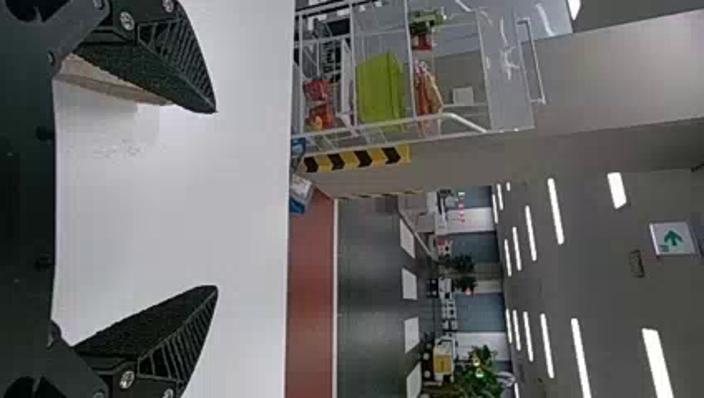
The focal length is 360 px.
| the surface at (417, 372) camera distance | 7.0 m |
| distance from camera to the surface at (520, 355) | 9.4 m |
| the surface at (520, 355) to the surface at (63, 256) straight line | 11.0 m |
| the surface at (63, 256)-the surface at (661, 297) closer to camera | The surface at (63, 256) |
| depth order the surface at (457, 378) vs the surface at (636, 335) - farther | The surface at (457, 378) |
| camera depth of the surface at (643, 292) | 3.4 m |
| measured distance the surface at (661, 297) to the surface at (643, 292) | 0.3 m |
